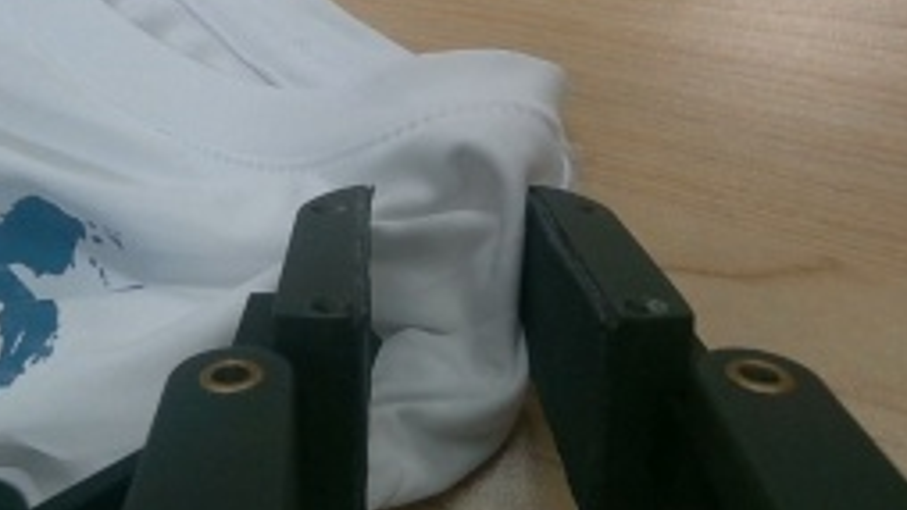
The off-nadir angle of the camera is 28°.
